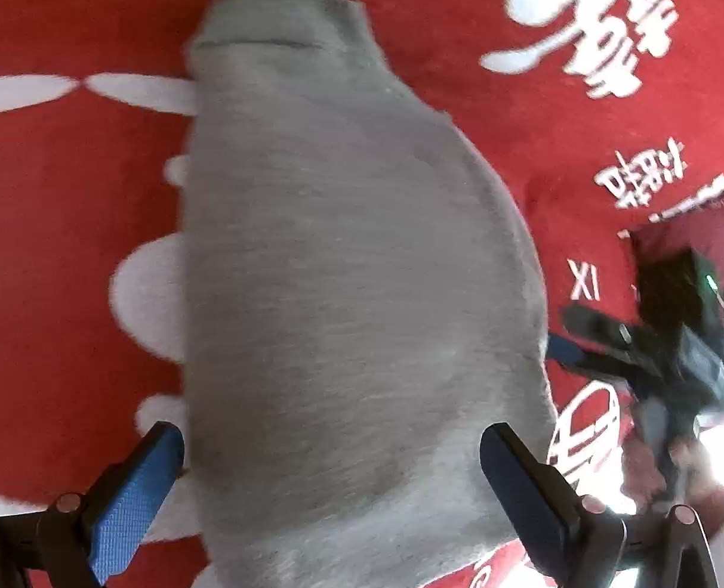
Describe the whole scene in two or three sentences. A folded grey piece of fabric, probably a garment, lies on a red cloth printed with white shapes and characters. Two dark gripper fingers with blue inner pads reach in from the bottom corners. On the right, a blurry black device with a green light is visible, with a hand close to it.
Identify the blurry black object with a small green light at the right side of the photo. It looks like another gripper device, with a hand near it.
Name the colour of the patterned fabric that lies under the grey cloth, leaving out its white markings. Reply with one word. Red
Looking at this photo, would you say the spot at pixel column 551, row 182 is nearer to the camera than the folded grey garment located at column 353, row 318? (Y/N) N
